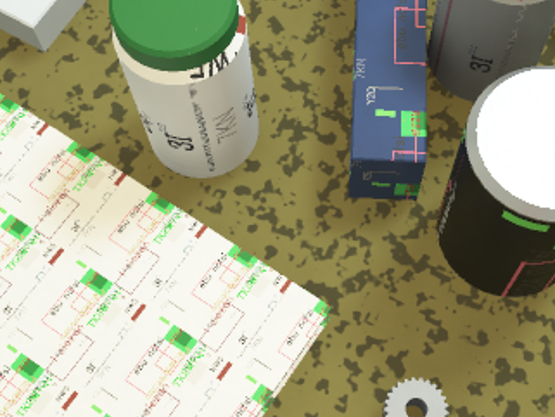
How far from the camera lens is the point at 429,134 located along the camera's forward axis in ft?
1.650

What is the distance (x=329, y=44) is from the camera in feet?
1.733

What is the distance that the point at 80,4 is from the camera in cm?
54.1

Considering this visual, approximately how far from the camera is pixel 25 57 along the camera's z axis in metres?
0.532

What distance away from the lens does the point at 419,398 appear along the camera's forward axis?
0.428 meters

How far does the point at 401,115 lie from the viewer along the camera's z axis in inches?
17.88

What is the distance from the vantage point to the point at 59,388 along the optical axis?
0.438 metres

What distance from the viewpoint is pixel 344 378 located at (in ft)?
1.481

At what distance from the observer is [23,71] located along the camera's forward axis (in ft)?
1.735
